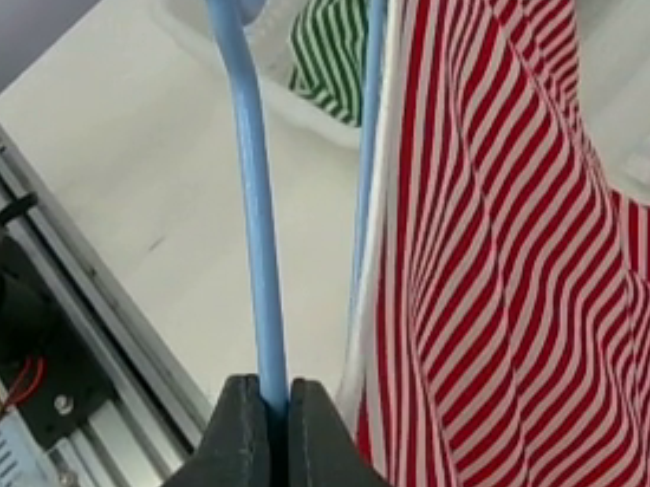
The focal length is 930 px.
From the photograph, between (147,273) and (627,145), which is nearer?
(627,145)

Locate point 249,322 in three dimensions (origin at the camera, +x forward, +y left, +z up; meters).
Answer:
(0.650, 0.053, -0.056)

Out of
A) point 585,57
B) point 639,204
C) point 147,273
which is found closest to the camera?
point 639,204

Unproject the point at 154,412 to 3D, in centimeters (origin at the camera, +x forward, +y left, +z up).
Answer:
(64.3, 12.0, -11.9)

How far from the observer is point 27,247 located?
2.498 ft

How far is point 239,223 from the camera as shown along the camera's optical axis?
0.694 meters

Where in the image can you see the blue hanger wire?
(256, 237)

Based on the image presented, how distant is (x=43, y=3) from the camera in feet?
2.948

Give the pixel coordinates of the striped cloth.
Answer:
(592,334)

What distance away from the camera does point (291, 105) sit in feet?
1.937

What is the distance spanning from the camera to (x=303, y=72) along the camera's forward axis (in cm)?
71.9

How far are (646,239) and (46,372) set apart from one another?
0.434 metres

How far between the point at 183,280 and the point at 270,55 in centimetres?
20.3

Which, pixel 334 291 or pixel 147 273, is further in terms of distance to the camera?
pixel 147 273

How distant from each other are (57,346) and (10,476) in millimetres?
101

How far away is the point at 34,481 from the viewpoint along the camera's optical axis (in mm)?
650

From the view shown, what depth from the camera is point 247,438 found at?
110 millimetres

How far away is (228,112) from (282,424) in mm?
650

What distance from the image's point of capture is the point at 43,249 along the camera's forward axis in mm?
753
